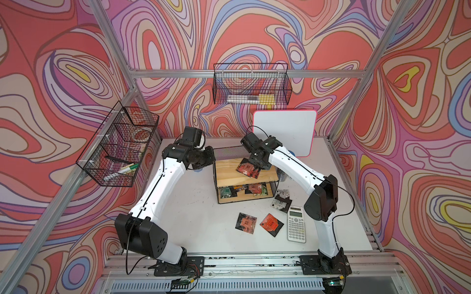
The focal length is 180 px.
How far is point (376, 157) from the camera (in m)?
0.863
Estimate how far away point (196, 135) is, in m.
0.621
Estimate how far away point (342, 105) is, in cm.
107.9
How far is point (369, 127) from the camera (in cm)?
90.3
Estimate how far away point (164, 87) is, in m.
0.985
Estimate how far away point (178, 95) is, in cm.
102.6
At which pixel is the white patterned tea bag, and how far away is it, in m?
(281, 201), 0.922 m
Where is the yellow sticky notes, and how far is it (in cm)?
(263, 97), 92.4 cm
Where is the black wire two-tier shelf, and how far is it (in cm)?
(232, 184), 80.3 cm
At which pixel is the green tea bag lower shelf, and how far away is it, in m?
(225, 192), 0.946 m
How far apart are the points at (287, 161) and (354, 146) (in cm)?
67.4
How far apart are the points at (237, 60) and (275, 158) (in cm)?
57.9
